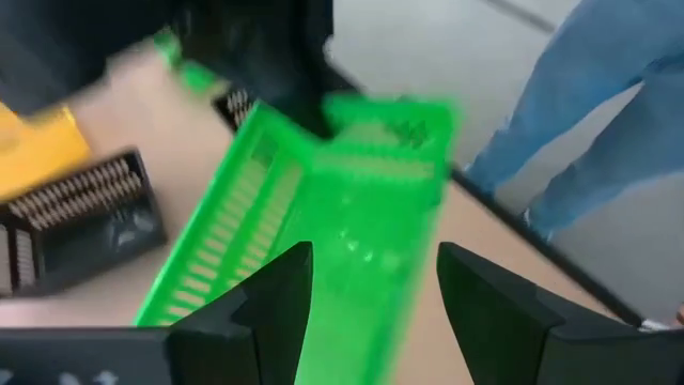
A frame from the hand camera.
[INFO] the green basket near <342, 224>–the surface at <112, 49> distance: 0.14 metres
[INFO] the green basket near <342, 224> camera range: 0.20 metres
[INFO] estimated depth of the surface at <41, 174>: 0.42 metres
[INFO] the surface at <379, 110> depth: 0.16 metres
[INFO] sensor-to-surface at <346, 234> distance: 0.20 metres
[INFO] camera-to-surface at <77, 44> distance: 0.08 metres
